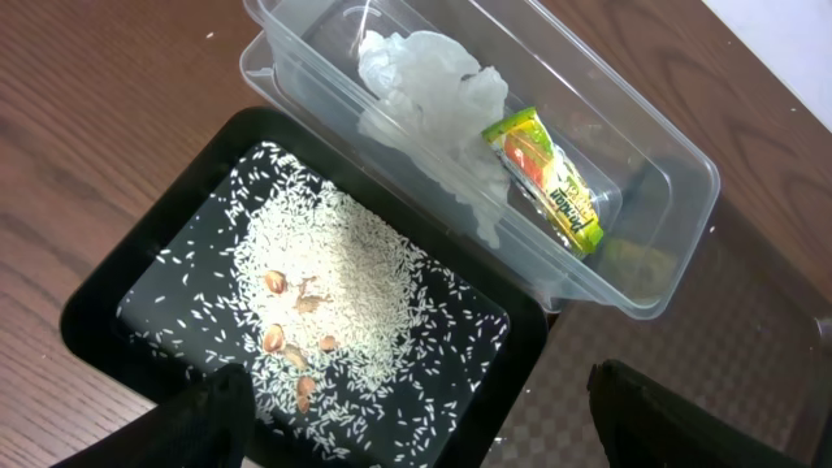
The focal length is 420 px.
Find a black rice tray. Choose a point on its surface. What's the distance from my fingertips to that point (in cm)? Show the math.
Where the fingertips would meet: at (414, 384), depth ~ 9.5 cm
Black rice tray: at (261, 277), depth ~ 30.0 cm
Ahead = object depth - fingertip depth = 30.0 - 9.5 = 20.5 cm
Right of the fingertips ~ -11.1 cm
Down from the fingertips ~ -0.4 cm
Distance = sqrt(ahead**2 + right**2 + down**2) = sqrt(20.5**2 + (-11.1)**2 + (-0.4)**2) = 23.3 cm
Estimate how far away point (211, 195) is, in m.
0.298
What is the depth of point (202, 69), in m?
0.312
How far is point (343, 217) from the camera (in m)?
0.323
